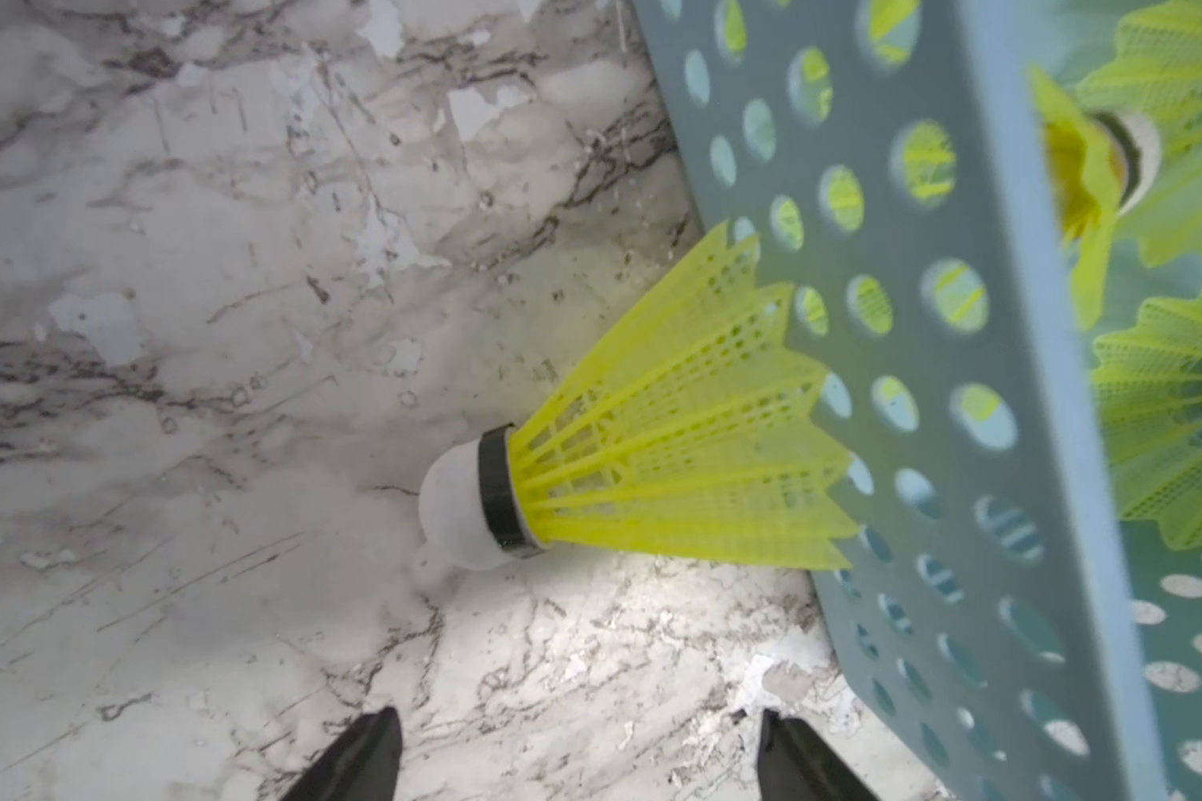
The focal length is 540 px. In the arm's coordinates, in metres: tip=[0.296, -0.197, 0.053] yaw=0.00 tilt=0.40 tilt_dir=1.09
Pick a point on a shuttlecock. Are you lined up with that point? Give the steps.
Shuttlecock: at (676, 456)
Going straight down, the gripper lands at: (544, 626)
Error right in the image ≈ 0.022 m
Error up in the image ≈ 0.045 m
Image right, in the arm's axes = (cos(yaw), sin(yaw)) = (cos(0.00), sin(0.00)) = (1.000, 0.000)
Image up, in the arm's axes = (-sin(yaw), cos(yaw)) = (0.000, 1.000)
Move = error right × image right + error up × image up = 0.022 × (1.000, 0.000) + 0.045 × (0.000, 1.000) = (0.022, 0.045) m
Goal = tip + move = (0.296, -0.197) + (0.022, 0.045) = (0.318, -0.152) m
Length of the move = √(0.022² + 0.045²) = 0.050 m
Lined up (within 0.02 m)? 0.050 ≥ 0.02, so no
